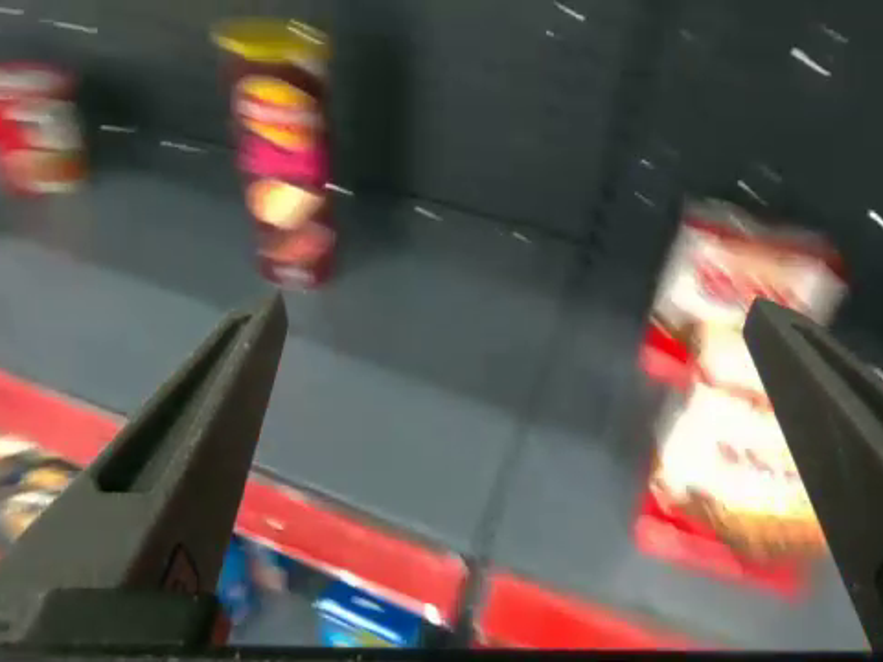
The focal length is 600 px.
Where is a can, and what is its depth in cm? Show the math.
Position in the image: (11, 100)
Edge pixels: (3, 64), (11, 191)
Size in pixels = √((11 − 3)² + (191 − 64)²) = 127 px
Real size ≈ 11.8 cm
Depth = focal length × real size ÷ size in pixels = 600 × 11.8 ÷ 127 = 55.7 cm
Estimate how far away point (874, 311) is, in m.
0.494
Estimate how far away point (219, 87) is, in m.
0.583
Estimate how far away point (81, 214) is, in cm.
57.8
